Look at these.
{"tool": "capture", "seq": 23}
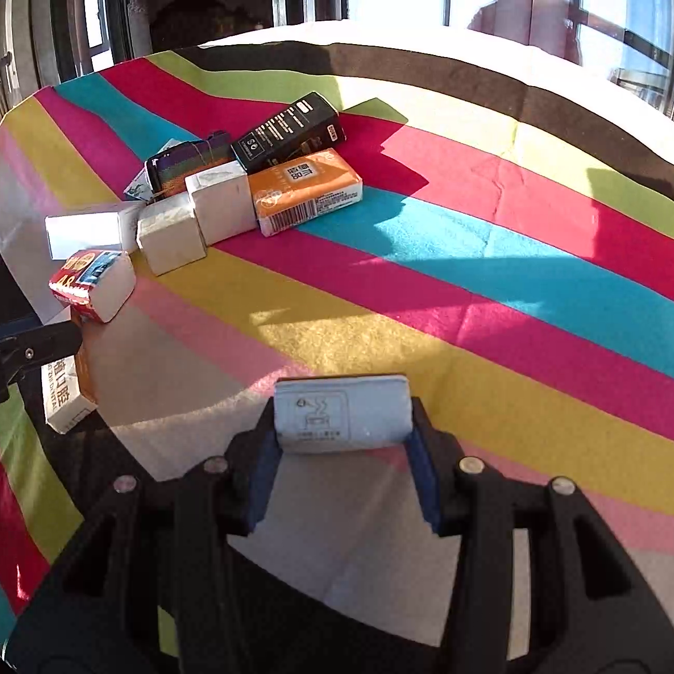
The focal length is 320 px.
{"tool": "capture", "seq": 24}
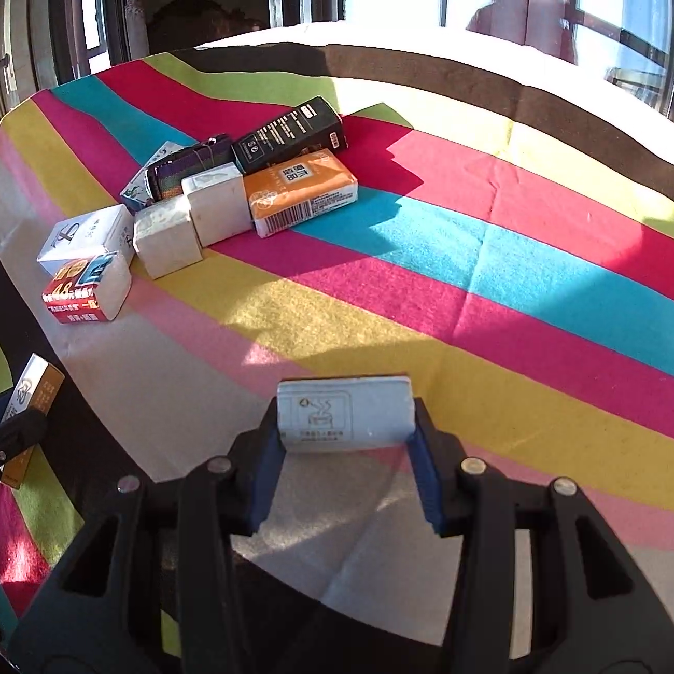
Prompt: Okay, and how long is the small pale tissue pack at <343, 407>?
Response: 4.5cm.

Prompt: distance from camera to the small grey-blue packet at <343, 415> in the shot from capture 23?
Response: 10.0cm.

